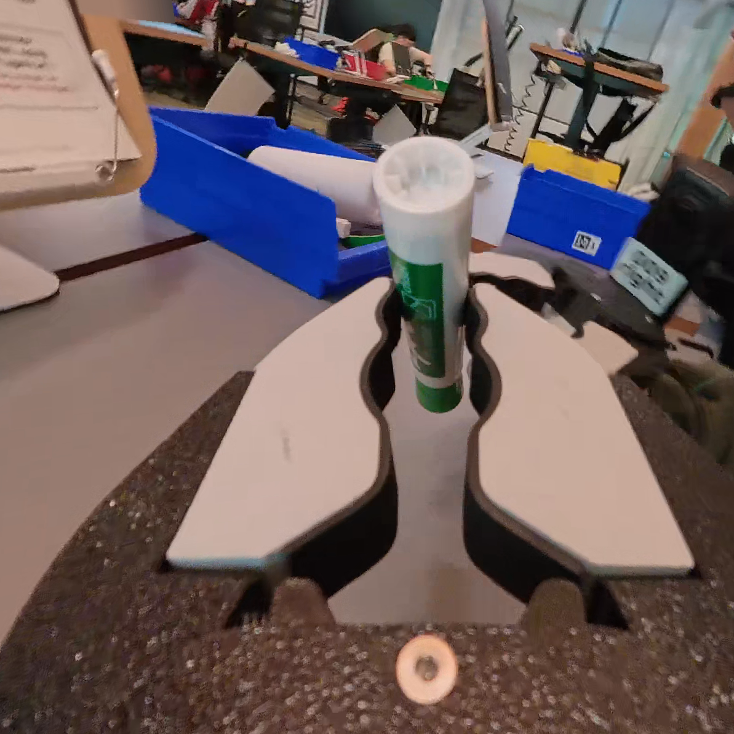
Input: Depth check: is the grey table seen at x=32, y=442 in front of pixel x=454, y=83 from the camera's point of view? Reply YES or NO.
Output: YES
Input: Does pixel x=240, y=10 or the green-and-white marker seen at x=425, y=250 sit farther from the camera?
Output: pixel x=240, y=10
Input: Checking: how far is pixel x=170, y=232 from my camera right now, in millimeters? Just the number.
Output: 538
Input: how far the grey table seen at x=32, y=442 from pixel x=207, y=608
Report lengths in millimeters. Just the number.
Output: 268
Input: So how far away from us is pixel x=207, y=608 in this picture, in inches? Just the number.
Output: 2.5
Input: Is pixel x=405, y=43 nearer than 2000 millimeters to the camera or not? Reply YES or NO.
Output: NO
